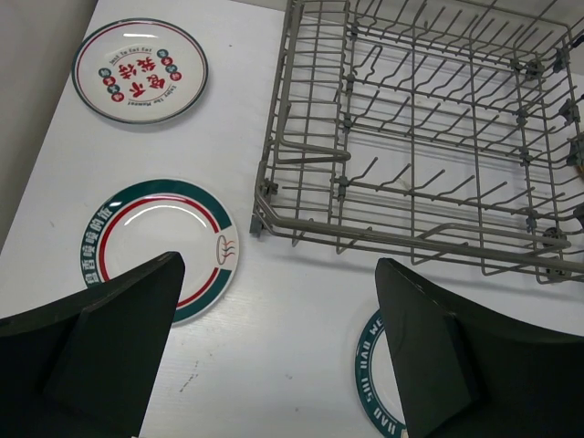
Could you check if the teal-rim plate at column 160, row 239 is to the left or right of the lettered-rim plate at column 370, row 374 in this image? Left.
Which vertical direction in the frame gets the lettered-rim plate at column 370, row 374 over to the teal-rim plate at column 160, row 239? Up.
